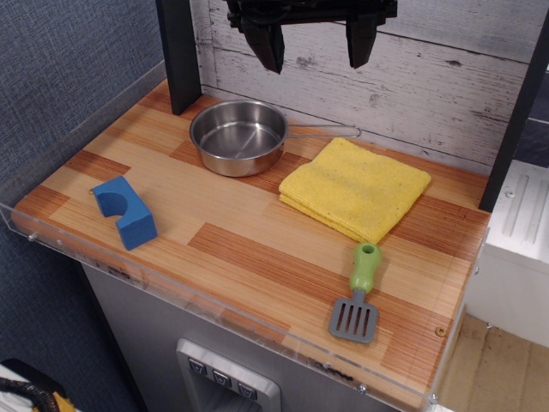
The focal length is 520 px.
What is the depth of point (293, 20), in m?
0.32
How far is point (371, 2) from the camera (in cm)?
29.8
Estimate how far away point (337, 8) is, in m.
0.31
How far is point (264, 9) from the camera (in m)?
0.32
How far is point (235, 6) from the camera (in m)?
0.32
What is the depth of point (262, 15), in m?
0.32
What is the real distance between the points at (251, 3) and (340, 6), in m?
0.05
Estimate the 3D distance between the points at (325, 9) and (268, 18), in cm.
3.6
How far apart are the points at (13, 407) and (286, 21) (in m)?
0.26
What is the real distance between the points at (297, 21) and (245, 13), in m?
0.03
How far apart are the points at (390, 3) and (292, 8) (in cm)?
5.8
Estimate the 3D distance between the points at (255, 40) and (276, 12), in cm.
2.2
